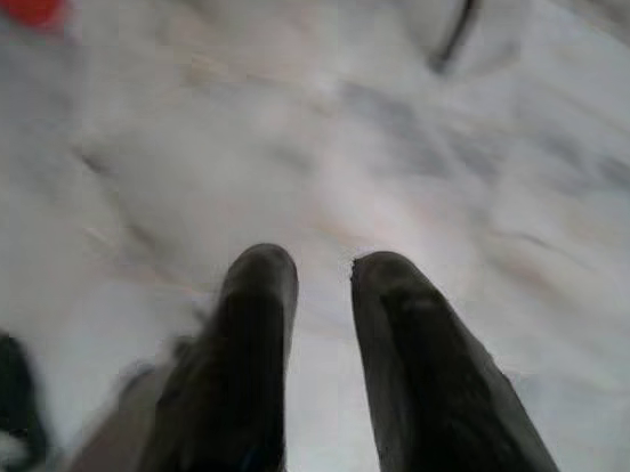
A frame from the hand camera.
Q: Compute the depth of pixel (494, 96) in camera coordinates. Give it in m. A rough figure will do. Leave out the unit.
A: 0.74
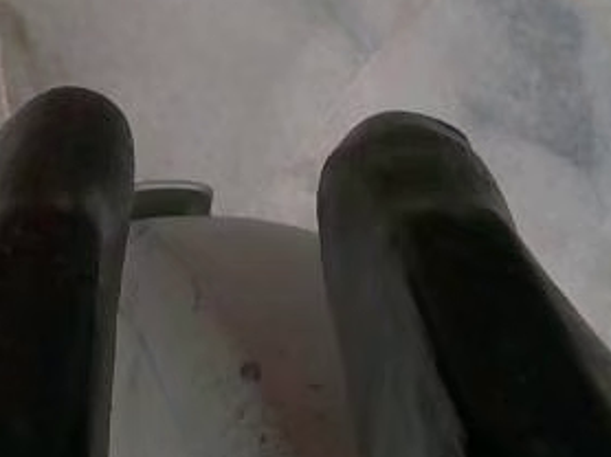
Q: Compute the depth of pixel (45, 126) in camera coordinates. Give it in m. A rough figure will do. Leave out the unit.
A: 0.09
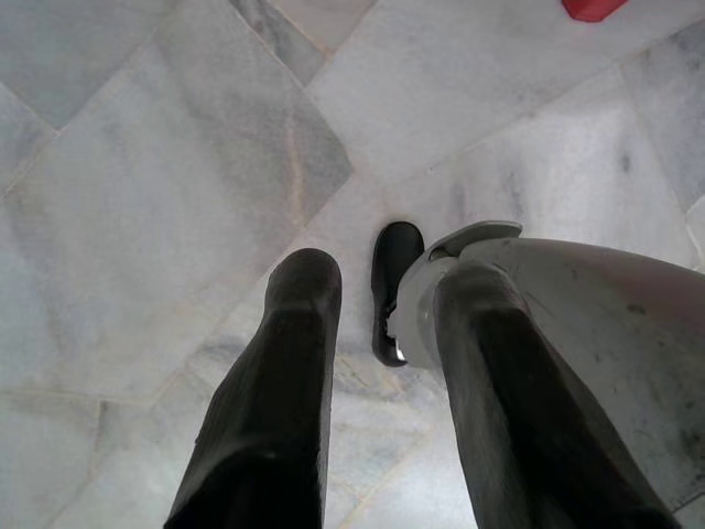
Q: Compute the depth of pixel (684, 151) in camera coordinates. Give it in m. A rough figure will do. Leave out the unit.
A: 0.65
